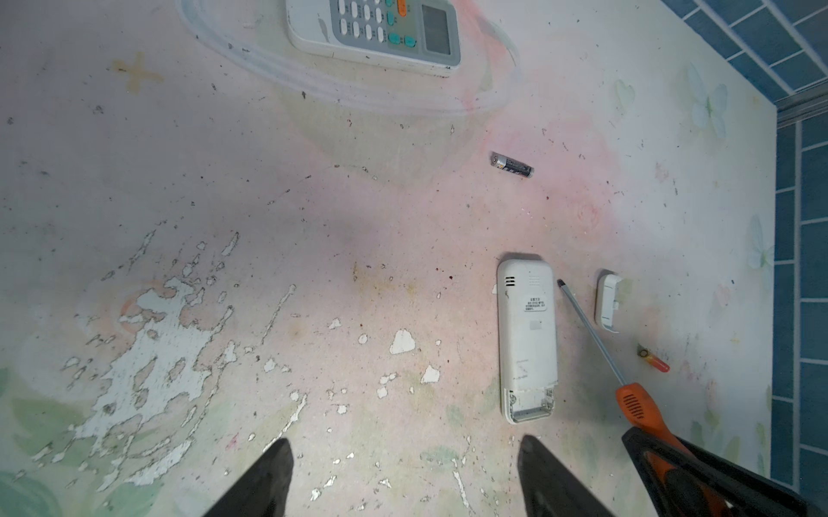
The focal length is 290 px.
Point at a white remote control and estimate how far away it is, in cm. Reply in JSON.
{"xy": [403, 35], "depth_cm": 22.2}
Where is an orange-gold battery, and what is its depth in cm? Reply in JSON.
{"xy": [645, 354], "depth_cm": 32.8}
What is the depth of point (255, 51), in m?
0.20
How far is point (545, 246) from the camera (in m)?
0.29
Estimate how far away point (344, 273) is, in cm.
21.3
